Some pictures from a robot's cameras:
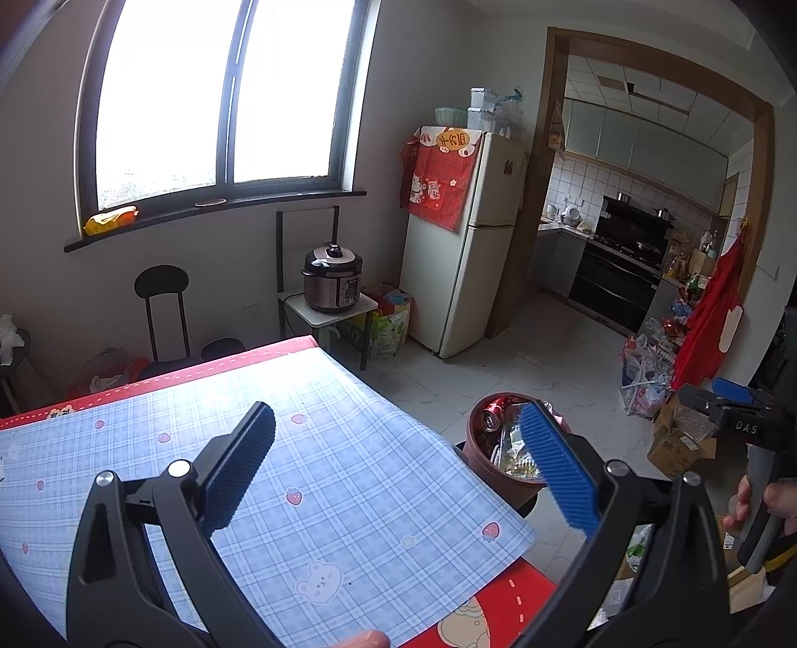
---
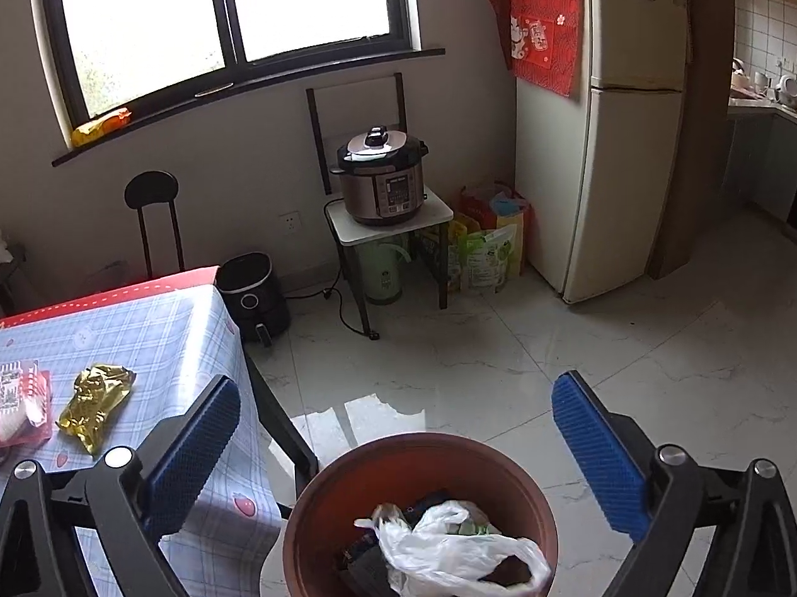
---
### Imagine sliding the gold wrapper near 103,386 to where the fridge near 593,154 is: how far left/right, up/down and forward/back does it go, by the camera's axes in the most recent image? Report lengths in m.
1.004 meters right, 0.505 meters up and 0.654 meters forward

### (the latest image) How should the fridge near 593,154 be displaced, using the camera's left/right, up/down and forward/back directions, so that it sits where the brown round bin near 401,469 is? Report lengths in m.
0.607 meters left, 0.564 meters down and 0.666 meters back

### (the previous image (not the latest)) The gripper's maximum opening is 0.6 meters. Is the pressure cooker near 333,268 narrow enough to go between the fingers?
yes

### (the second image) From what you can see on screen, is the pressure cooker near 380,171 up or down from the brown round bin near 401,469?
up

